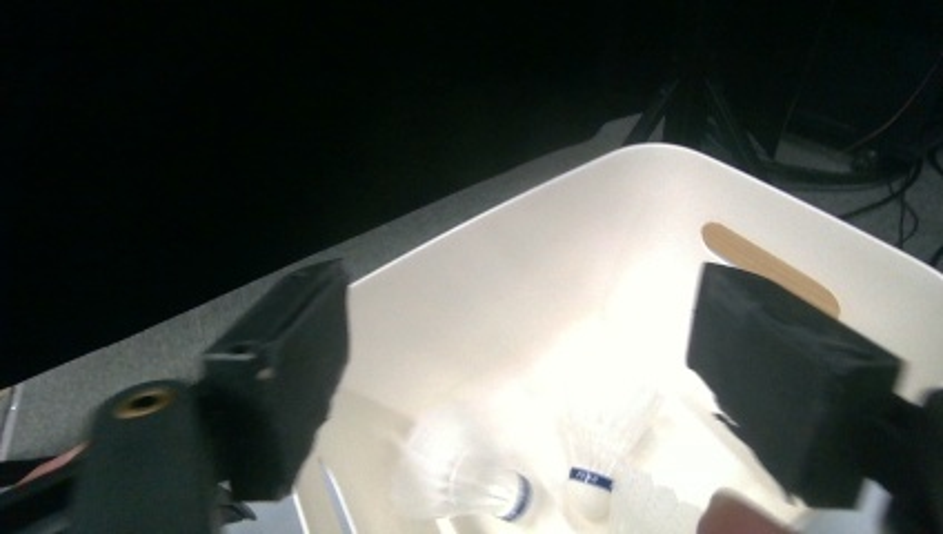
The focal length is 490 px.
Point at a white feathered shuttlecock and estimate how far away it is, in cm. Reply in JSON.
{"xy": [610, 414], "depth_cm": 32.4}
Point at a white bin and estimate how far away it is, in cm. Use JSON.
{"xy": [561, 274], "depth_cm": 32.8}
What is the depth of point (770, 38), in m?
1.160
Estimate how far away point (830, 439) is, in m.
0.065
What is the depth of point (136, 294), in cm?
116.2
